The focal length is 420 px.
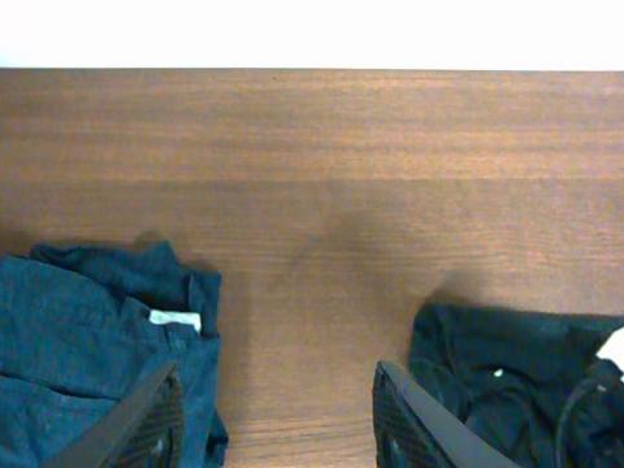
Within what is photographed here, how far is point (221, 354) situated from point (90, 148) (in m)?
0.267

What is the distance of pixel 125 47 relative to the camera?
0.456 meters

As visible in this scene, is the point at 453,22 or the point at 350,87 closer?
the point at 453,22

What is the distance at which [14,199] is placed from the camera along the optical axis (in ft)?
1.383

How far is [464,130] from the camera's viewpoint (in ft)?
1.649

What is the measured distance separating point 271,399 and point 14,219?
321 millimetres

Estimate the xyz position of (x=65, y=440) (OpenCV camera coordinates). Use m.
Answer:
(-0.202, 0.169, 0.329)

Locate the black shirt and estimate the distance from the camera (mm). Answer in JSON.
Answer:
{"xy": [499, 378], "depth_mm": 415}

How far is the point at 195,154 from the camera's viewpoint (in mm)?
459

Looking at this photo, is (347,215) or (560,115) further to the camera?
(560,115)

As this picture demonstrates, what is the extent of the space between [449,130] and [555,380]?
28.3 centimetres

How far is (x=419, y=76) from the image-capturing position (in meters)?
0.520

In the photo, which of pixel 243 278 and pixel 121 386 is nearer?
pixel 121 386

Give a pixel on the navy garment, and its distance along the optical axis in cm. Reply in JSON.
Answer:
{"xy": [59, 358], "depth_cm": 34.4}

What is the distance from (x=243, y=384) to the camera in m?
0.391

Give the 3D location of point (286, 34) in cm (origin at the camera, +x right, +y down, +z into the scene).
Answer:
(-2.8, -21.7, 45.7)

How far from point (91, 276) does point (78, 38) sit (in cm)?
26.3

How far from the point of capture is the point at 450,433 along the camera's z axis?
0.064 m

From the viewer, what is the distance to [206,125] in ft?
1.547
